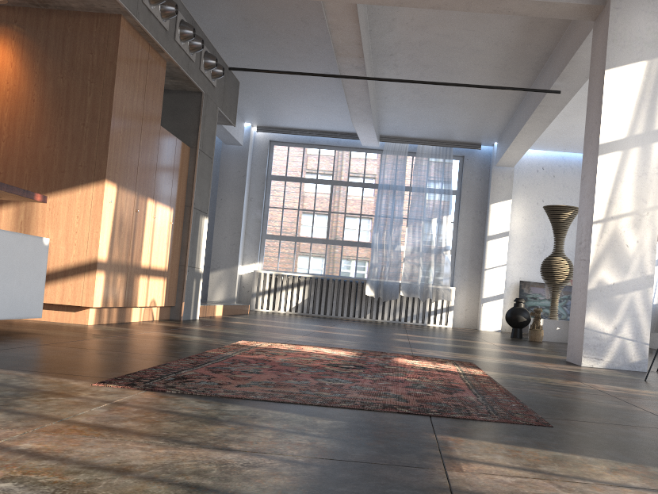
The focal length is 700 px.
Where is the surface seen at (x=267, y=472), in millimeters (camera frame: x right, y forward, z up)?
(-143, 1633, -529)

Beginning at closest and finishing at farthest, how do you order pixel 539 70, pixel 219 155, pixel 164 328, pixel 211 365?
1. pixel 211 365
2. pixel 164 328
3. pixel 539 70
4. pixel 219 155

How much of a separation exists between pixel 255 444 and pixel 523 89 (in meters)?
8.17

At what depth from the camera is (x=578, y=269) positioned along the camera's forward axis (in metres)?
6.56

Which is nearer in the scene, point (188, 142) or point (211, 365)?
point (211, 365)

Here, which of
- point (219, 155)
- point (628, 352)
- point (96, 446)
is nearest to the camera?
point (96, 446)

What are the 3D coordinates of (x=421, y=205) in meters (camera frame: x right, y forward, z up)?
(1.98, 15.04, 0.88)

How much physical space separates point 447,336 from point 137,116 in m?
5.36

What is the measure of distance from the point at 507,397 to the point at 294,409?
1308 mm

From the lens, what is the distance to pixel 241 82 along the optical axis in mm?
12401

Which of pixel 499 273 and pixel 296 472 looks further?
pixel 499 273

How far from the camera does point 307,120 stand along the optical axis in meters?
14.5

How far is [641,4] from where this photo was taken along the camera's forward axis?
20.7ft

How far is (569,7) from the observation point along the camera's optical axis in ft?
21.8

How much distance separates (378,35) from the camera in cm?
953

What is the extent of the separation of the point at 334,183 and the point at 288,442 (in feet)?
44.7

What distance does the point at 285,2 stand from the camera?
8830 mm

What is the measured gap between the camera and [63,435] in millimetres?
1875

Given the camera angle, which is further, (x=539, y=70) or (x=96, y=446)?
(x=539, y=70)

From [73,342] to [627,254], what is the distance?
462 cm

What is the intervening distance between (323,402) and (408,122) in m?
11.6

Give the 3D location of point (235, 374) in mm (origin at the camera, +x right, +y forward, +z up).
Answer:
(-450, 3415, -619)

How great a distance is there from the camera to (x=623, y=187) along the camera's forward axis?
244 inches
